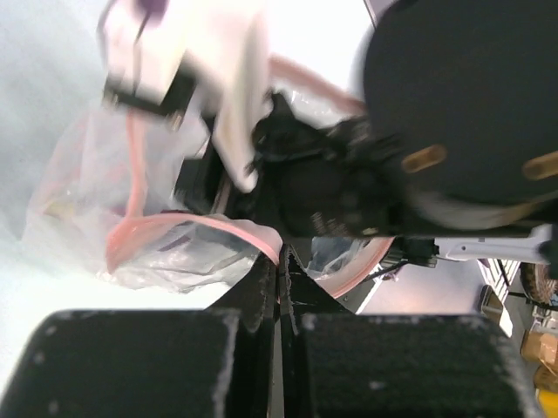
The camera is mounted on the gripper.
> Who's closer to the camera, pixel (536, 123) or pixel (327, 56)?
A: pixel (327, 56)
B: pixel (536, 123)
B: pixel (536, 123)
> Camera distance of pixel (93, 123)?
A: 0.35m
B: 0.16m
A: 0.35m
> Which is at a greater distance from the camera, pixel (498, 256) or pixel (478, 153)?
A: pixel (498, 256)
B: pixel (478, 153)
A: pixel (498, 256)
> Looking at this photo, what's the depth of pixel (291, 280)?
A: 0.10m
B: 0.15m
A: 0.10m
